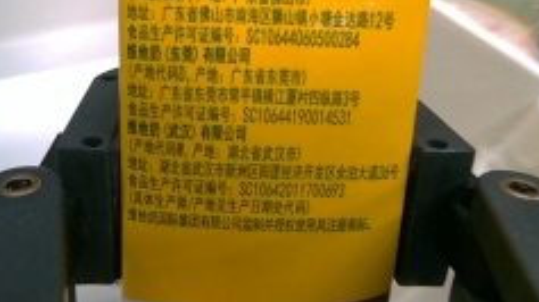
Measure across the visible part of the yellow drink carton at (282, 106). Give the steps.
Physical size ≈ 4.6 cm
Edges: (119, 106), (415, 106)
Size in pixels = 415 - 119 = 296 px
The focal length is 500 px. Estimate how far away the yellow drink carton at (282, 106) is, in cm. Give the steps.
Distance from the camera = focal length · physical size / size in pixels = 500 · 4.6 / 296 = 7.8 cm
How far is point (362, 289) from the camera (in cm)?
8.2
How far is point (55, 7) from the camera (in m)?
0.220
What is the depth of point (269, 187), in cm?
7.8
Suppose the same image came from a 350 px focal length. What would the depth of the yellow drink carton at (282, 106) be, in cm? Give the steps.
Distance from the camera = focal length · physical size / size in pixels = 350 · 4.6 / 296 = 5.4 cm
